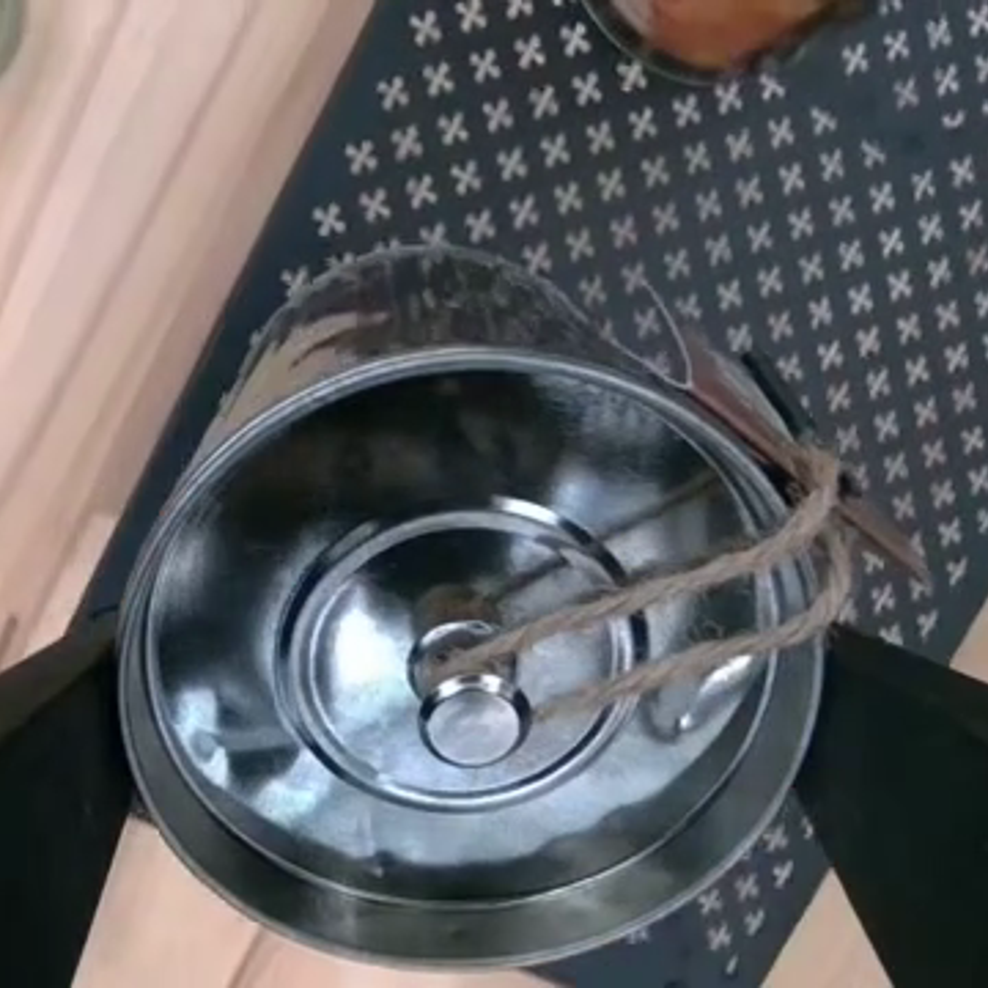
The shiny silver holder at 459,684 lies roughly 1.5 centimetres from the fingertips.
